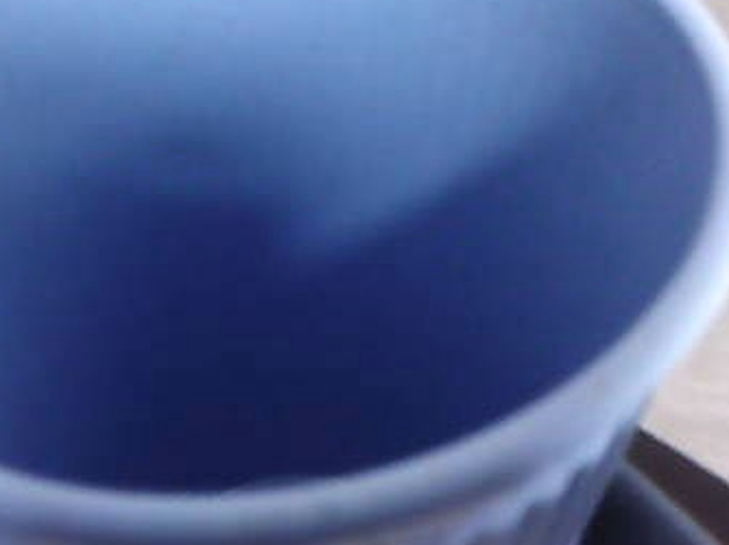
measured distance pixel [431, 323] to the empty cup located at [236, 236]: 3 cm
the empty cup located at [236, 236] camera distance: 13 cm
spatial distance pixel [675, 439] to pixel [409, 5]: 24 cm
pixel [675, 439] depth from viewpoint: 31 cm
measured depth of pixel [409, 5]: 11 cm
